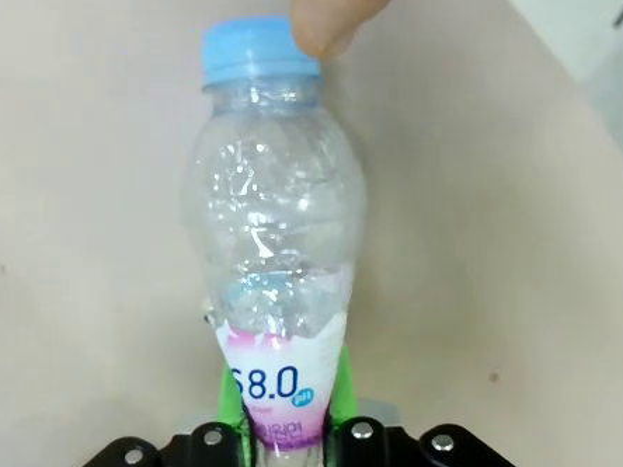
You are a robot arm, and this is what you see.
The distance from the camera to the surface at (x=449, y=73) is 0.163 m.
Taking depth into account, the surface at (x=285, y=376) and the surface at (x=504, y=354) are 0.106 m apart.
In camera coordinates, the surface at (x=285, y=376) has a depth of 0.109 m.
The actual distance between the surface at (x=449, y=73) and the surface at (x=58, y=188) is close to 0.142 m.
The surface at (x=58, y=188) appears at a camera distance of 0.168 m.
